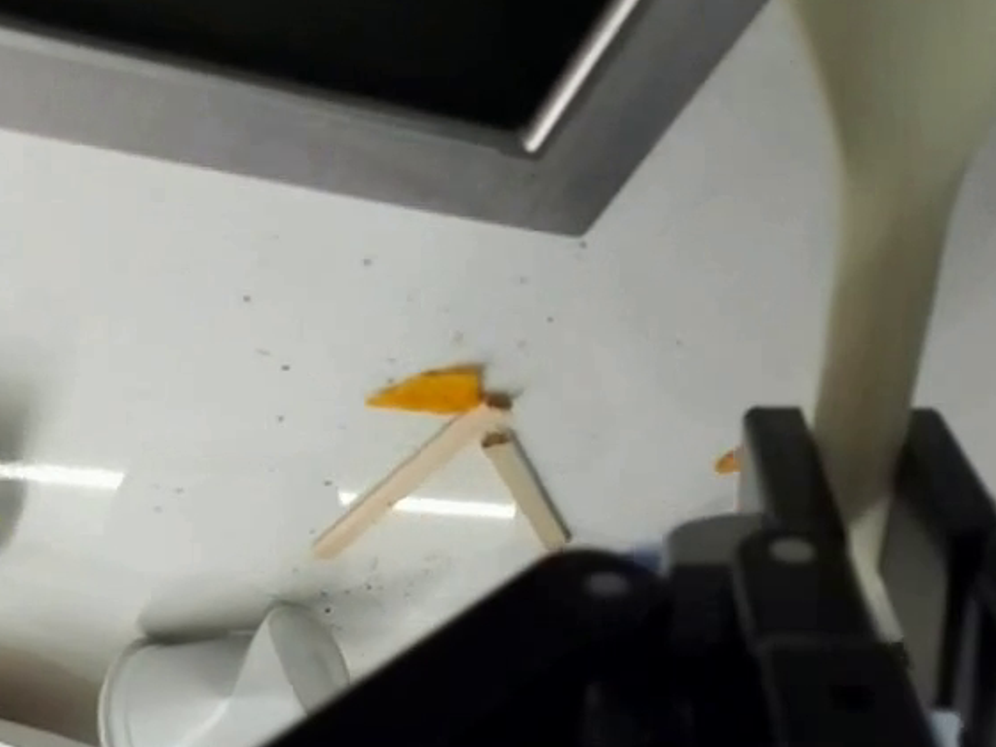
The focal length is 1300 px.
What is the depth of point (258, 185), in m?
0.187
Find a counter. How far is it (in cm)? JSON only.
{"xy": [609, 323], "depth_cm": 23.2}
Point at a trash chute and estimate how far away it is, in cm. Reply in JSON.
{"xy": [166, 107], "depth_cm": 16.9}
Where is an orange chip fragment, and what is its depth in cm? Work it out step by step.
Location: (430, 393)
Edge pixels: (373, 409), (484, 383)
Apparent size = sqrt((484 - 373)^2 + (409 - 383)^2) = 114 px
Actual size: about 2.1 cm
Depth = focal length * actual size / apparent size = 1300 * 2.1 / 114 = 23.9 cm
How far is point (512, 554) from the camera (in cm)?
31.6
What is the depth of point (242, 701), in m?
0.302
